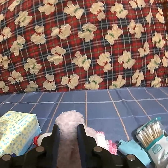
the blue checked cloth at pixel (111, 105) z distance from camera - 33.5 cm.
the pink towel at pixel (104, 140) z distance from camera - 14.8 cm.
the yellow tissue box at pixel (14, 133) z distance from camera - 14.6 cm.
